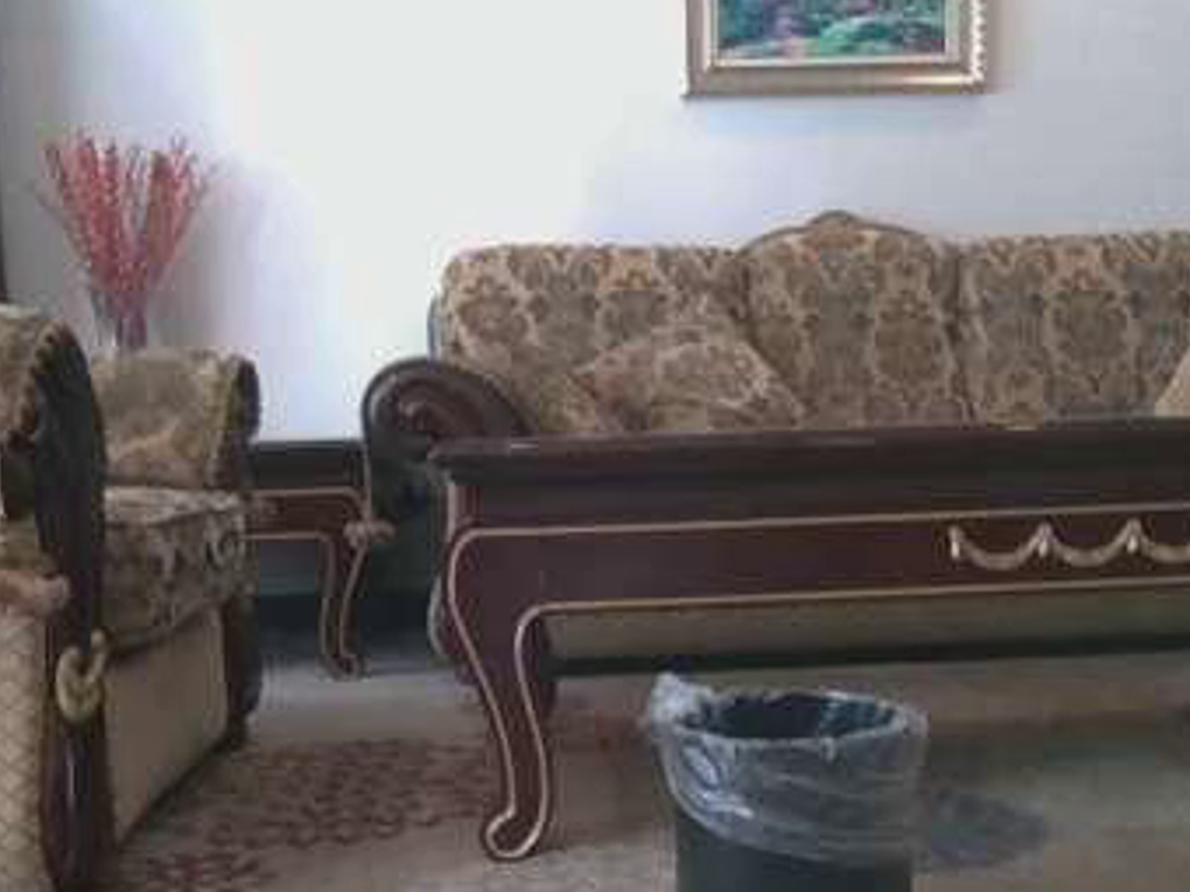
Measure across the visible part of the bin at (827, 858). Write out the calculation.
Actual size ≈ 20.9 cm
Edges: (678, 853), (916, 862)
Apparent size = √((916 - 678)² + (862 - 853)²) = 238 px
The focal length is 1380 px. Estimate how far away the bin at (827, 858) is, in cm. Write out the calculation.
Depth = focal length · actual size / apparent size = 1380 · 20.9 / 238 = 121.2 cm
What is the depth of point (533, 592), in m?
1.647
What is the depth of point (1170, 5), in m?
3.601
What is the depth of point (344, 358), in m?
3.658
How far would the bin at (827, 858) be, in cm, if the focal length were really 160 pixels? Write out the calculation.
Depth = focal length · actual size / apparent size = 160 · 20.9 / 238 = 14.1 cm
